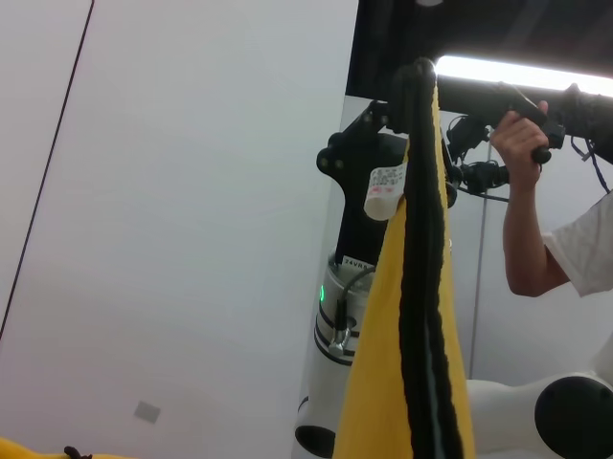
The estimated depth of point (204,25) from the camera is 84.1 cm.
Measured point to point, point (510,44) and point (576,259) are 283.9 cm apart.
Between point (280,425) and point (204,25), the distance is 56.9 cm.
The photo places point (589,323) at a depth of 145.9 cm.
